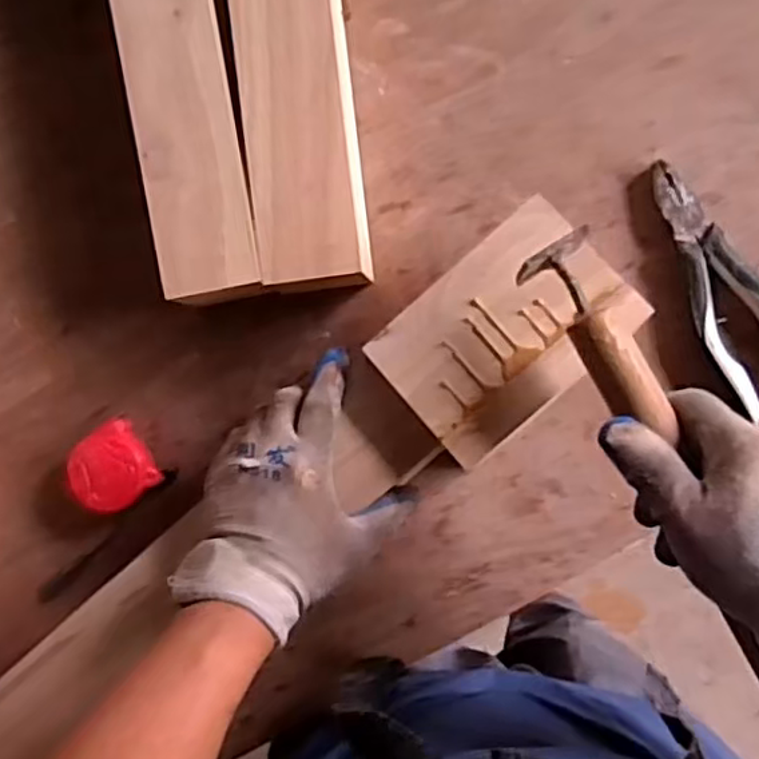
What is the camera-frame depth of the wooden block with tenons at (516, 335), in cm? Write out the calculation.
Edges: (414, 413), (596, 250)
True span across the line of sight ≈ 15.4 cm
Span in the image = √((596 - 414)² + (413 - 250)²) = 244 px
Focal length ≈ 790 px
Depth = focal length · true span / span in the image = 790 · 15.4 / 244 = 49.9 cm
